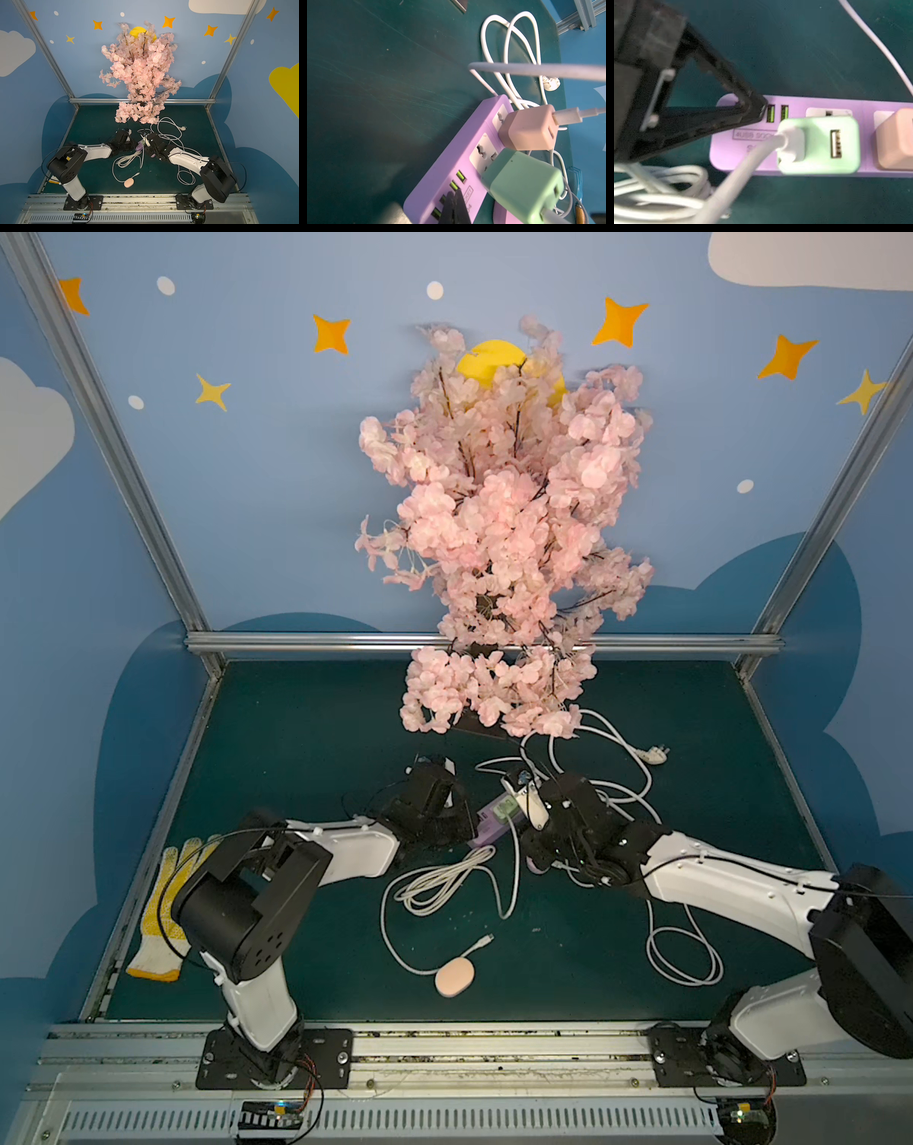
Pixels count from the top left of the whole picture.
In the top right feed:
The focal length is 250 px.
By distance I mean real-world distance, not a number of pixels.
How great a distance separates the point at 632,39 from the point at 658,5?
1.5 cm

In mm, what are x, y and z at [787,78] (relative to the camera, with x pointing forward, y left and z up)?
(226, -23, 28)

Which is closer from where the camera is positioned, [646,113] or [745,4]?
[646,113]

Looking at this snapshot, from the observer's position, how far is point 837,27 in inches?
9.44

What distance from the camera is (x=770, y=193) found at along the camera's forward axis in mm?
197

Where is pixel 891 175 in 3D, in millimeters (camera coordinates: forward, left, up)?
(178, -98, -46)

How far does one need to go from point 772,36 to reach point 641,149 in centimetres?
15.2

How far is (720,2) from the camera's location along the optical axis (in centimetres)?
25.5

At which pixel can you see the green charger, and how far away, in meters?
(819, 145), 0.123 meters

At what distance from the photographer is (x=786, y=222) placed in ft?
0.620

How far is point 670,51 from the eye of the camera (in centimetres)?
10.7

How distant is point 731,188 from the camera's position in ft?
0.280

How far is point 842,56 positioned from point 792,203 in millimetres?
131

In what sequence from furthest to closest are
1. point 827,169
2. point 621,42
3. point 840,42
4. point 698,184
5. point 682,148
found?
point 840,42 > point 682,148 > point 698,184 > point 827,169 > point 621,42

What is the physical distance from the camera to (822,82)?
223mm

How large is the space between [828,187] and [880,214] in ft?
0.148

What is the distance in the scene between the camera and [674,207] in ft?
0.542

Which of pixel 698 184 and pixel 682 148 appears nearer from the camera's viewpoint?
pixel 698 184
